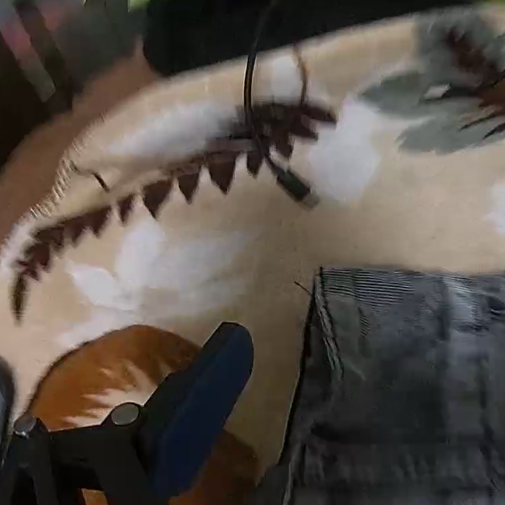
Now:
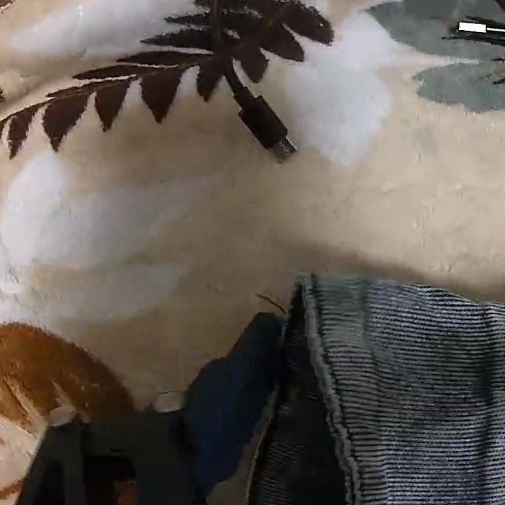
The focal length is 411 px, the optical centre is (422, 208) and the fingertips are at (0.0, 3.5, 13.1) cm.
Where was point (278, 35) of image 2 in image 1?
[299, 124]
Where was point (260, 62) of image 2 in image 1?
[287, 146]
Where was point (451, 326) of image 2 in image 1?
[418, 292]
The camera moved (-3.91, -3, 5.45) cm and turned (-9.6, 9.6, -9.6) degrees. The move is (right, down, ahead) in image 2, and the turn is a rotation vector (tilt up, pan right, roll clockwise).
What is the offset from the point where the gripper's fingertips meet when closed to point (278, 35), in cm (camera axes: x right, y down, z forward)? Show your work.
Match in image 1: (299, 124)
Lens distortion: too large to triangulate
Depth: about 14.8 cm
Right of the camera: about -5.8 cm
Down from the camera: about -7.0 cm
Offset = (right, down, depth) - fingertips = (-5.8, -7.0, 14.8) - (0.0, 3.5, 13.1) = (-5.8, -10.5, 1.7) cm
Between the fingers? no
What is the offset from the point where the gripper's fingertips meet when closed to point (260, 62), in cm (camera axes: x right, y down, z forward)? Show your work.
Match in image 1: (287, 146)
Lens distortion: too large to triangulate
Depth: about 14.4 cm
Right of the camera: about -6.3 cm
Down from the camera: about -5.7 cm
Offset = (right, down, depth) - fingertips = (-6.3, -5.7, 14.4) - (0.0, 3.5, 13.1) = (-6.3, -9.2, 1.3) cm
Between the fingers? no
